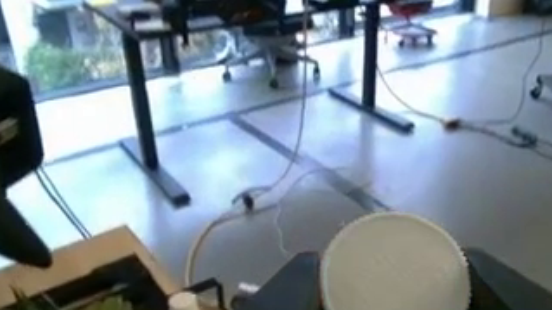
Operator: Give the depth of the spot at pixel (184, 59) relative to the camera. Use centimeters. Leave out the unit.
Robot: 397
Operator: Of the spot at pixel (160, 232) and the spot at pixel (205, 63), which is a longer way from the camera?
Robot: spot at pixel (205, 63)
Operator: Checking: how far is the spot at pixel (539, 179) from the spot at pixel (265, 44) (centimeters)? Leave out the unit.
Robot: 206
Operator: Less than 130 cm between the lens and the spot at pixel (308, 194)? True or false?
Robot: False
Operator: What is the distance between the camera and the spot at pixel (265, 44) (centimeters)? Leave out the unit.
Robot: 389
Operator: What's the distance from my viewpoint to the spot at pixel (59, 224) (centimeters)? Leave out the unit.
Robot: 243
